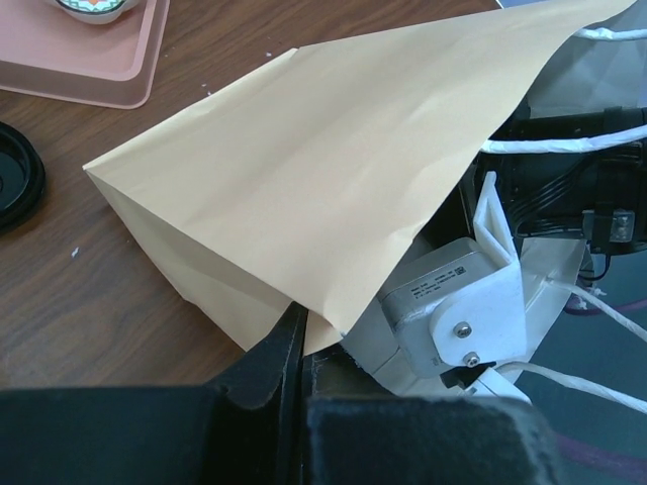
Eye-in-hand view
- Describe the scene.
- A black gripper is holding a large piece of tan paper, possibly a bag, over a brown wood-grain table. A pink tray and a round black lid are on the table to the left. On the right are white and black mechanical parts with several cables.
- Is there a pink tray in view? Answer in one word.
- Yes
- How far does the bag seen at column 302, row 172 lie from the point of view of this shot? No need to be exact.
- 16 centimeters
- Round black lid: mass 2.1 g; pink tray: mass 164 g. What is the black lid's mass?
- 2.1 g
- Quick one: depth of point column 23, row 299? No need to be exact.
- 30 centimeters
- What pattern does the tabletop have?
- It has a dark brown wood-grain pattern.
